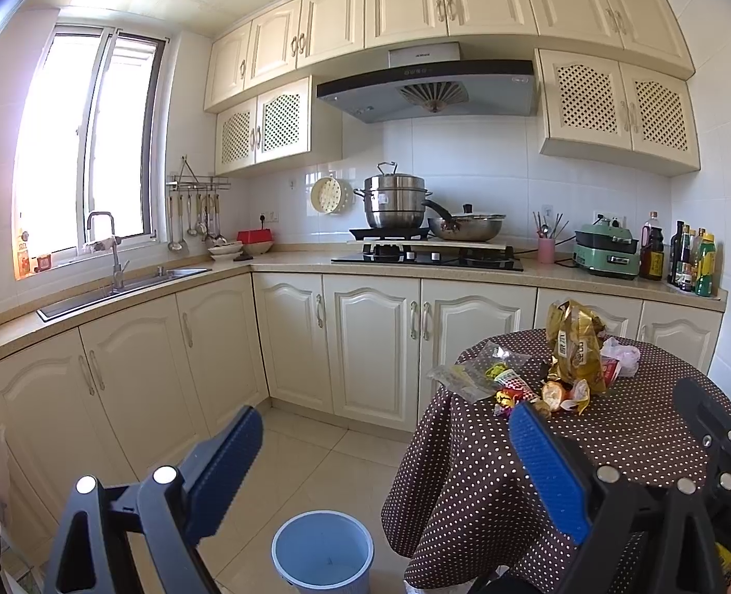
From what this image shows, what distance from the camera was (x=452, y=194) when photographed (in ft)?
5.05

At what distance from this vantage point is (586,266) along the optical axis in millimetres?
1010

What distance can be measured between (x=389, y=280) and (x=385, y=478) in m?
0.78

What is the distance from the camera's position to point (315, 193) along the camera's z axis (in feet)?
6.05

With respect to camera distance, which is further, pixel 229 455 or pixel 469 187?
pixel 469 187

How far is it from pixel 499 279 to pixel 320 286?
2.303 feet

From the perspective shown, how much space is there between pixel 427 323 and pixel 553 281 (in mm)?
473

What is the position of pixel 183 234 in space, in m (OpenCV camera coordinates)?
(-1.077, -0.385, 1.648)

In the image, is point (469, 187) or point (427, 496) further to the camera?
point (469, 187)

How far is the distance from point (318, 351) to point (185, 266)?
0.98m

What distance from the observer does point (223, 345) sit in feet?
4.36

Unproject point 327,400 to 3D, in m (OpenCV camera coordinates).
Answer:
(-0.183, 0.488, 1.452)

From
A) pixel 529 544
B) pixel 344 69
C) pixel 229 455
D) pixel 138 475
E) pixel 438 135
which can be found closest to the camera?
pixel 229 455

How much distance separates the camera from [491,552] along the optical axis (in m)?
0.34

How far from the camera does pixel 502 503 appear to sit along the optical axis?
0.30 meters

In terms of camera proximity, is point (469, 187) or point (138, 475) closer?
point (138, 475)

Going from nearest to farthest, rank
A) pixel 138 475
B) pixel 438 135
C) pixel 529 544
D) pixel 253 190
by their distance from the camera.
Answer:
pixel 529 544 < pixel 138 475 < pixel 438 135 < pixel 253 190

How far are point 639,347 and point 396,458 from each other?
1049 mm

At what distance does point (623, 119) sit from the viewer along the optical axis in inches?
32.88

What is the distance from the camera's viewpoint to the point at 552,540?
0.829ft

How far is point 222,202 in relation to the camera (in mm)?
1886

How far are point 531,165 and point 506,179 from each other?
0.15 meters

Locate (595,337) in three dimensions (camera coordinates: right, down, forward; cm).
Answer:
(28.8, 4.6, 32.4)
